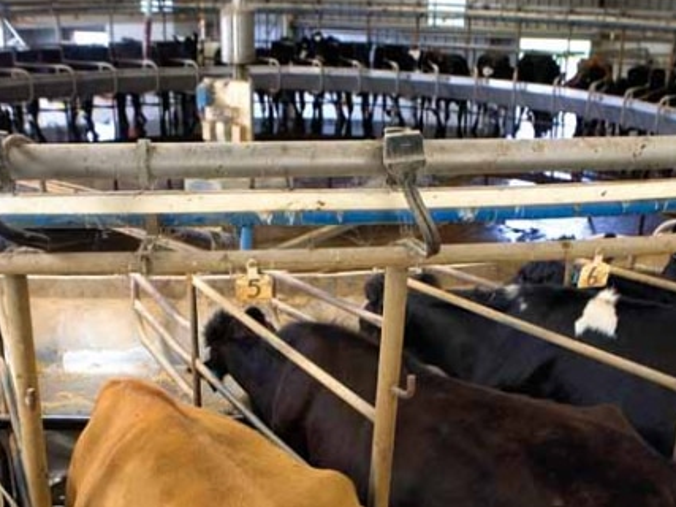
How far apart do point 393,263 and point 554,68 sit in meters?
9.97

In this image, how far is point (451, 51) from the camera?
50.3 ft

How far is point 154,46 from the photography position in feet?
35.9

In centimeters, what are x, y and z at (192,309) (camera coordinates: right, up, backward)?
(-46, -18, -267)

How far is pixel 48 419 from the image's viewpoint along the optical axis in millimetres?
3004

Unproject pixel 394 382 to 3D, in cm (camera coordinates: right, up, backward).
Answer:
(12, -26, -170)

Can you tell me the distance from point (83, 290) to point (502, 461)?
3707mm

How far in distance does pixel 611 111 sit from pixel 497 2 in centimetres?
1121

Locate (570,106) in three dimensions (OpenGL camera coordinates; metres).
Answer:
(2.33, 1.46, -8.49)

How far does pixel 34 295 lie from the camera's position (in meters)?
5.15

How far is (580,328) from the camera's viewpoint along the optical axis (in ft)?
10.4

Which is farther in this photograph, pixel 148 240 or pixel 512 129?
pixel 512 129

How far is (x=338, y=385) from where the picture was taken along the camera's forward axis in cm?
190

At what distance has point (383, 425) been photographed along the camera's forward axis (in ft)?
5.72

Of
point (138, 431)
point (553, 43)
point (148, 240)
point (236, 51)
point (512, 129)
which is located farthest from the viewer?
point (553, 43)

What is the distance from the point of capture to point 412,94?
999 cm

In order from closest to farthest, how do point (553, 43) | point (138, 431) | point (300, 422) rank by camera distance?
1. point (138, 431)
2. point (300, 422)
3. point (553, 43)

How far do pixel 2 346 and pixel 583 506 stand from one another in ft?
6.53

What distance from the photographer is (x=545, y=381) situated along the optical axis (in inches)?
122

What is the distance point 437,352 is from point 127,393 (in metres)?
1.55

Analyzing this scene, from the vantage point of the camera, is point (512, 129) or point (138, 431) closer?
point (138, 431)

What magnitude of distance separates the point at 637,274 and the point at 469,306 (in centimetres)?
49

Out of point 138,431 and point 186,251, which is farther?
point 138,431
